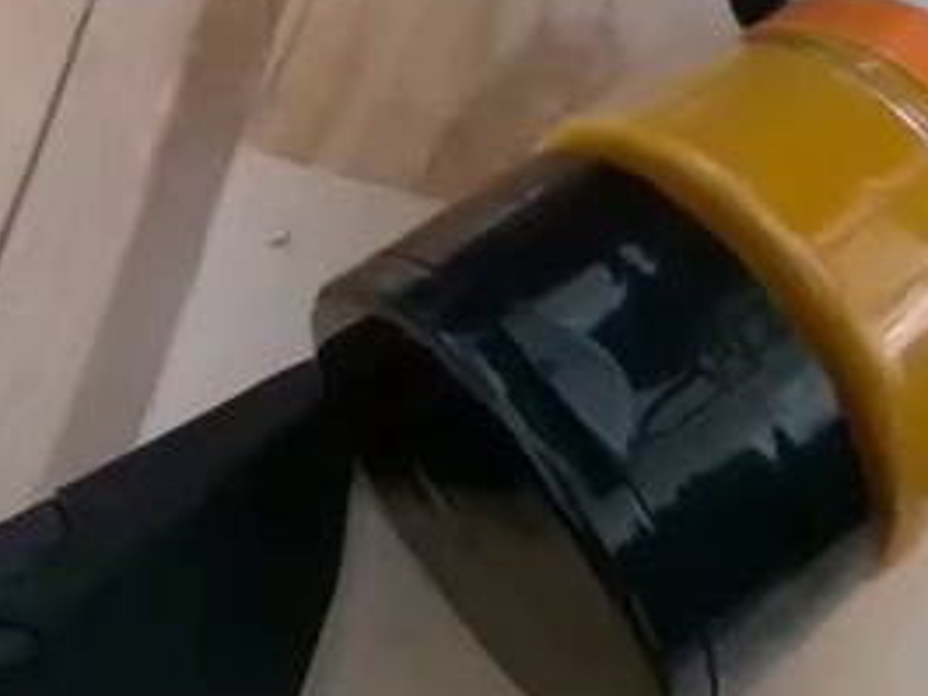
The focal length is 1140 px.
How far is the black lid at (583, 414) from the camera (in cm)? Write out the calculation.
Physical size ≈ 3.6 cm
Opposite edges: (439, 223), (767, 659)
Apparent size = sqrt((767 - 439)^2 + (659 - 223)^2) = 546 px
Depth = focal length * physical size / apparent size = 1140 * 3.6 / 546 = 7.5 cm
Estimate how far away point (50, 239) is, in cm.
11.4
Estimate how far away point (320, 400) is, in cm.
9.4
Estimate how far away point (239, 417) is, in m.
0.09
